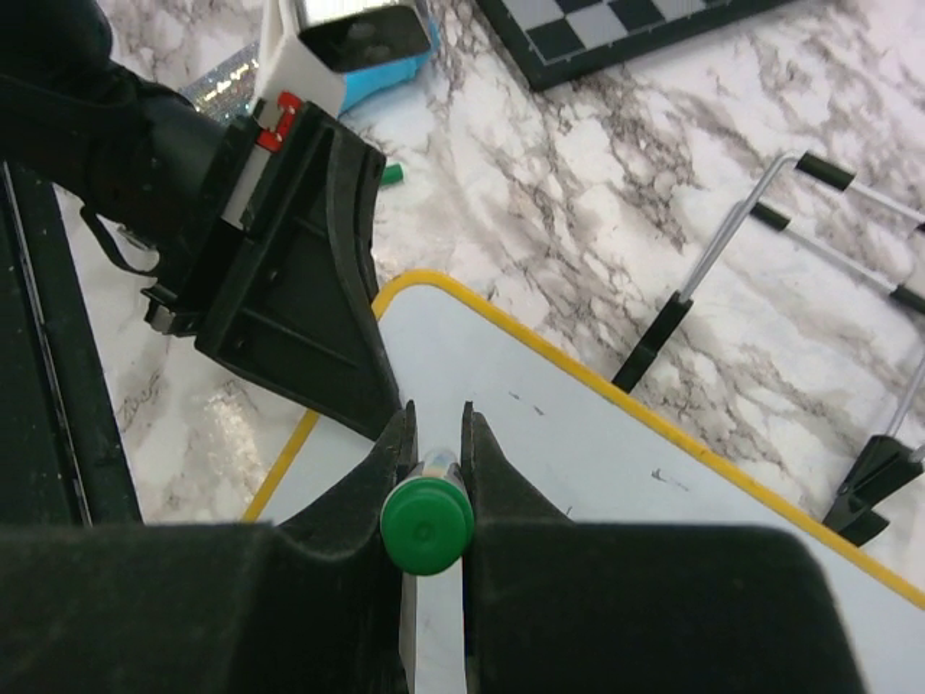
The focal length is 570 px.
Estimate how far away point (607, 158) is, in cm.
41.1
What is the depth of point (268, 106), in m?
0.19
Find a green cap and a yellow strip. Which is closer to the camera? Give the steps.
Green cap: pixel (428, 521), depth ≈ 7.8 cm
Yellow strip: pixel (415, 278), depth ≈ 22.1 cm
Compare the depths: 7.8 < 22.1
Closer to the camera: green cap
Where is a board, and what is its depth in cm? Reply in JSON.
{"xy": [557, 39], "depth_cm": 42.0}
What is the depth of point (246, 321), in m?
0.22
